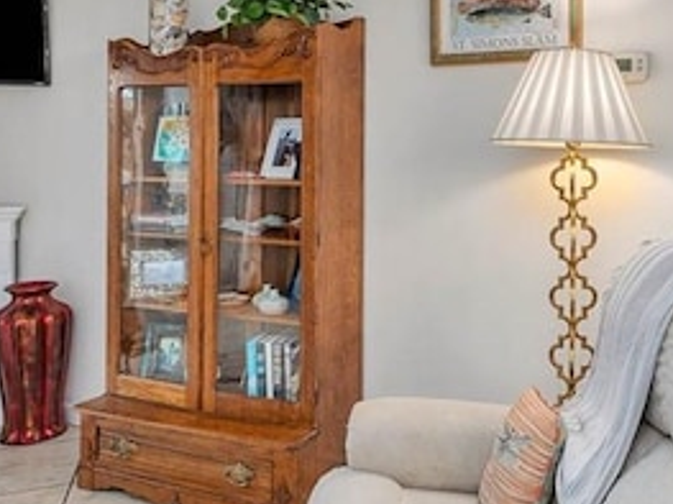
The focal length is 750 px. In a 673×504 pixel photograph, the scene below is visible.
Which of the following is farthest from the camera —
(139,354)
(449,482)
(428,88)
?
(139,354)

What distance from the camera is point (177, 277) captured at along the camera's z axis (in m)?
3.08

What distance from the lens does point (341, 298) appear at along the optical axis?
280 centimetres

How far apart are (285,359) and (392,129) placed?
3.01ft

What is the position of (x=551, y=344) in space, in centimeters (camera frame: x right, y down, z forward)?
(75, 32, 255)

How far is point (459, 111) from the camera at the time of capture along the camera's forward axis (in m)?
2.66

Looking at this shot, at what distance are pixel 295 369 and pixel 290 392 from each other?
0.08 m

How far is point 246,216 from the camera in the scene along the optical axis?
2.94 meters

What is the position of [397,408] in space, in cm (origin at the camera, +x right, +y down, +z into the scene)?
(18, 40, 203)

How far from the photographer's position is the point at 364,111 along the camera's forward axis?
9.32 feet

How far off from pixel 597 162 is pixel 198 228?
1.46 m

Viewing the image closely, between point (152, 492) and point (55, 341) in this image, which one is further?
point (55, 341)

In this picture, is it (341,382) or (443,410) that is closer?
(443,410)

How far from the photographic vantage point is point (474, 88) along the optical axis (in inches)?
103

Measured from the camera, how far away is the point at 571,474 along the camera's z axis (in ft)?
5.18

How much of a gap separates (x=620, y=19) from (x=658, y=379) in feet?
4.45

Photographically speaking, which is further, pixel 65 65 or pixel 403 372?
pixel 65 65

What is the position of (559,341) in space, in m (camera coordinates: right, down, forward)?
(0.74, 0.29, 2.42)

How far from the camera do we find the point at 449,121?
106 inches

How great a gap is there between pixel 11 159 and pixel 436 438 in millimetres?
2857

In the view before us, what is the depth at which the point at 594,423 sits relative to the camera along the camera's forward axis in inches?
63.6

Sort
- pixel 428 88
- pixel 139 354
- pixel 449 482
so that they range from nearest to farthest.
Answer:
pixel 449 482
pixel 428 88
pixel 139 354

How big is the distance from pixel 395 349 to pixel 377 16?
1.25 metres
